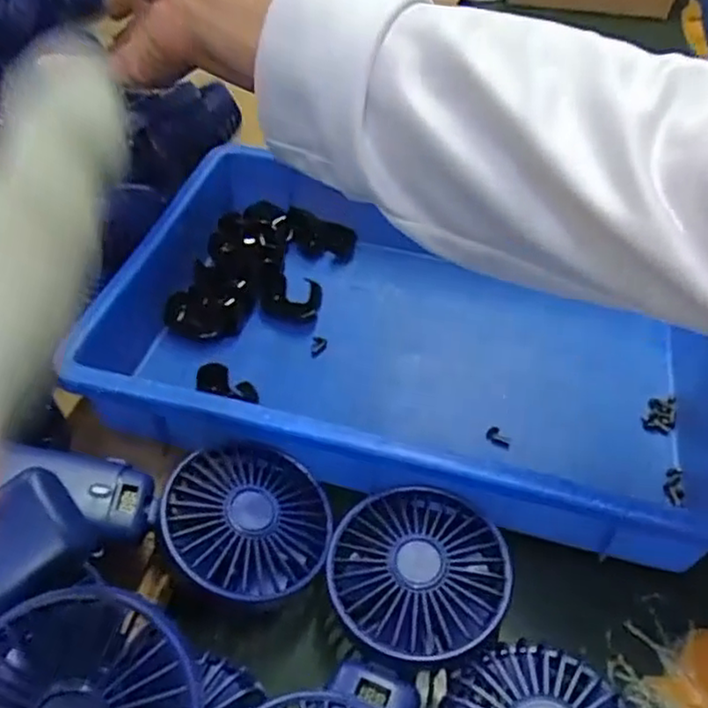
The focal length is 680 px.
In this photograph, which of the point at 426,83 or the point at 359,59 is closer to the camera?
the point at 426,83

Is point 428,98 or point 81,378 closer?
point 428,98

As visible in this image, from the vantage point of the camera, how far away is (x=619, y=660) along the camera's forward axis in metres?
0.34

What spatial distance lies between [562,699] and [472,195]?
21.5 cm

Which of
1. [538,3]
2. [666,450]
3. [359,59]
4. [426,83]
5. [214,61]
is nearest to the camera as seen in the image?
[426,83]

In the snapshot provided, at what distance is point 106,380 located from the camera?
36.3 cm

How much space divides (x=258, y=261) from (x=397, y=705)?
0.30 metres

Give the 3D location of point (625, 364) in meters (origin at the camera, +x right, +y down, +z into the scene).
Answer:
(0.176, 0.007, 0.447)

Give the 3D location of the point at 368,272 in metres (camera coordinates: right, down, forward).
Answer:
(0.011, -0.061, 0.511)

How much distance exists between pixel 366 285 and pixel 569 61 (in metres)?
0.25

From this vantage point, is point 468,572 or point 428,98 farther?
point 468,572

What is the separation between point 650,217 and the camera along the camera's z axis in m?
0.24

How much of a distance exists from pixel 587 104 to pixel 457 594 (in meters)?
0.22

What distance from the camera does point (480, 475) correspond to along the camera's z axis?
0.33 metres

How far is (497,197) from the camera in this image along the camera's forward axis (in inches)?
11.31

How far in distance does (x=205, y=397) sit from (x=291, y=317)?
0.453ft

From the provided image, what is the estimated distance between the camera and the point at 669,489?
1.298ft

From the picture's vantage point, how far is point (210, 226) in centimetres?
52.2

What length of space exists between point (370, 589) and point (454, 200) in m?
0.18

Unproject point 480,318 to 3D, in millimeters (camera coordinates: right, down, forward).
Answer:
(87, -24, 471)

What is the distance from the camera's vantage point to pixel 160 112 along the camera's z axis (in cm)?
48.8

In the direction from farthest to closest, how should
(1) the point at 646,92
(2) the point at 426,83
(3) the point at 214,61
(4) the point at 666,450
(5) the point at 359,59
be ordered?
(4) the point at 666,450, (3) the point at 214,61, (5) the point at 359,59, (2) the point at 426,83, (1) the point at 646,92

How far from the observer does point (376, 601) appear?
320mm
